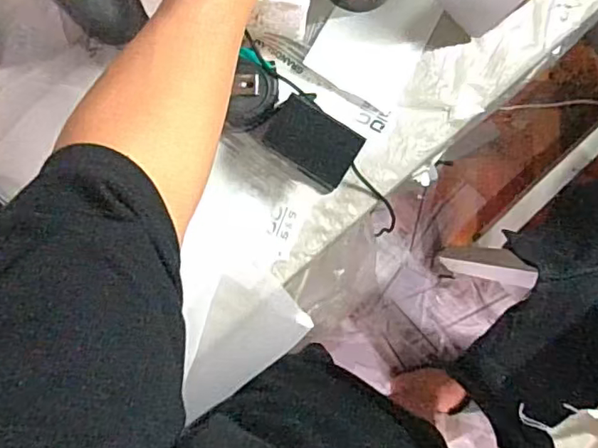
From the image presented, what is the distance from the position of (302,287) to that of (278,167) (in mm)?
155

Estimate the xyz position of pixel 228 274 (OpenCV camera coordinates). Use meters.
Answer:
(-0.066, 0.046, 0.544)

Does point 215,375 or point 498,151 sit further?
point 498,151

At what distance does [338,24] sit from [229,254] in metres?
0.251

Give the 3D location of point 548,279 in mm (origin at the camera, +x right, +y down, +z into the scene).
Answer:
(193, 42, 435)

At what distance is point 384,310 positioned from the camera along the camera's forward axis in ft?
4.235

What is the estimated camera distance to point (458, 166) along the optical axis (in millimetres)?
1299

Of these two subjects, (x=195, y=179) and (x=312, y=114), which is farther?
(x=312, y=114)

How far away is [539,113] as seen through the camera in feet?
4.251

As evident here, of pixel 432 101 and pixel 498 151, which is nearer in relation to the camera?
pixel 432 101

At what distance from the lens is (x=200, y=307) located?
53.9cm

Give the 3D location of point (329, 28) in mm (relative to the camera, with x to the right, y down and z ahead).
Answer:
(31, -197, 546)

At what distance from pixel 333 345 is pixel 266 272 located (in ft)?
2.523

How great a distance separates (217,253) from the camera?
544 mm

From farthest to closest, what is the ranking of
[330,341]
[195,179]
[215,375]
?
[330,341], [215,375], [195,179]

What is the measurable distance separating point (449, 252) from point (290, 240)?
2.676ft

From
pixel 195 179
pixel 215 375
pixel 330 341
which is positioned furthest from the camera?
pixel 330 341

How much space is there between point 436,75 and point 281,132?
0.171 meters

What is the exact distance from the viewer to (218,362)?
1.752ft

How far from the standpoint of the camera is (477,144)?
1302 millimetres

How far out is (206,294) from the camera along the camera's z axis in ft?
1.777

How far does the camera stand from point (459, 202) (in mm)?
1299

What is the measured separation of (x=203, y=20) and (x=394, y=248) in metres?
0.983
